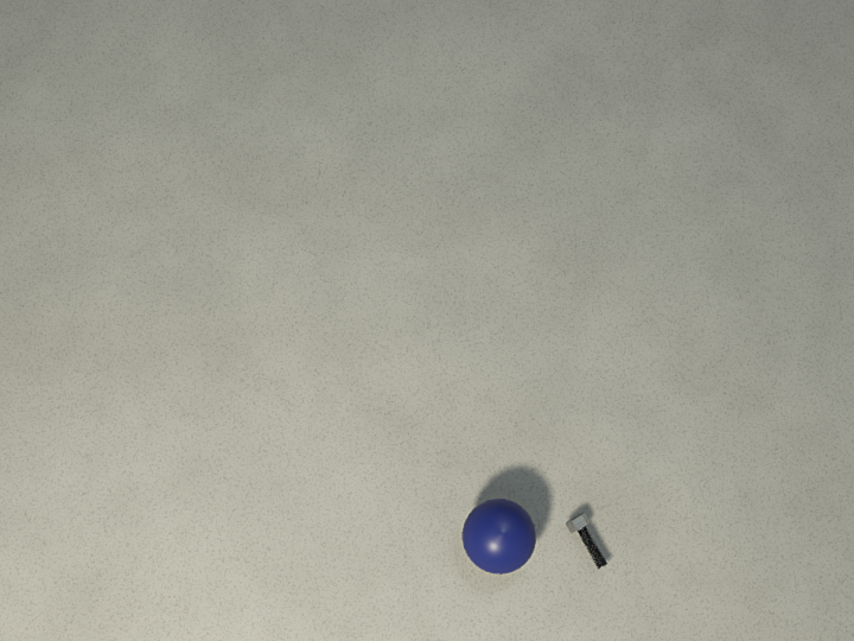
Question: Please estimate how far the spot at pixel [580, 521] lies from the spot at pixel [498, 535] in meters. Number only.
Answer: 0.065

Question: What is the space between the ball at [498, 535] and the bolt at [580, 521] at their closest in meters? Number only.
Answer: 0.025

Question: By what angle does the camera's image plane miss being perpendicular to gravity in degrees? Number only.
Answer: 16

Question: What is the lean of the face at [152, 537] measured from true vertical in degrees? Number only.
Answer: 90

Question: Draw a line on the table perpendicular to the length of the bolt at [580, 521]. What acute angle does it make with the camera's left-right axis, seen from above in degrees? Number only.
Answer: 32

